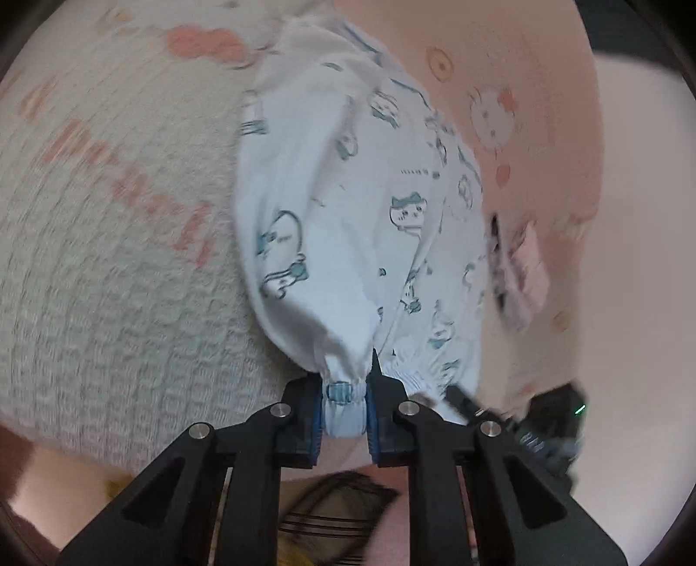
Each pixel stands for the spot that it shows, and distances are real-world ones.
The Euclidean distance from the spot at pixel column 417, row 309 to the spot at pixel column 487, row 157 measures 20 in.
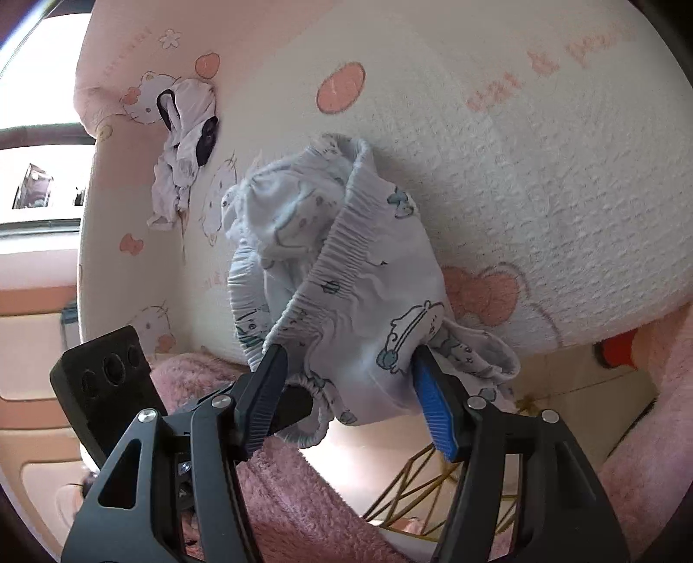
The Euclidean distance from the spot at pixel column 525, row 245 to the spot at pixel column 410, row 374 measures 4 in.
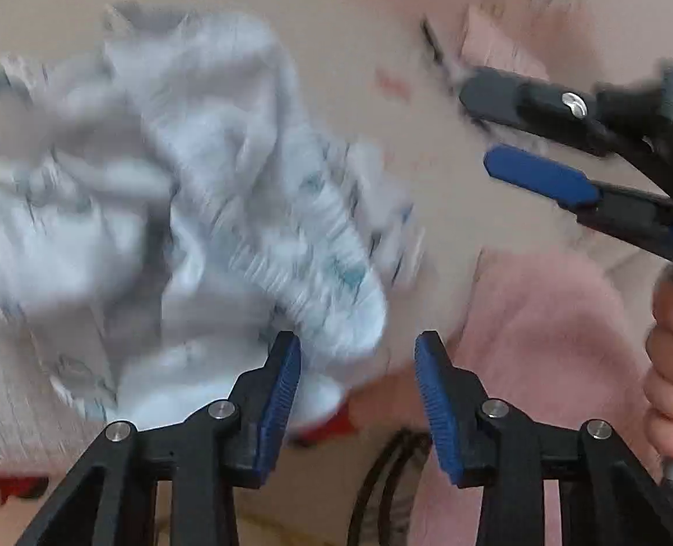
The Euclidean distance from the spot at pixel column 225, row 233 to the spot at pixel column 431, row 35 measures 18 in.
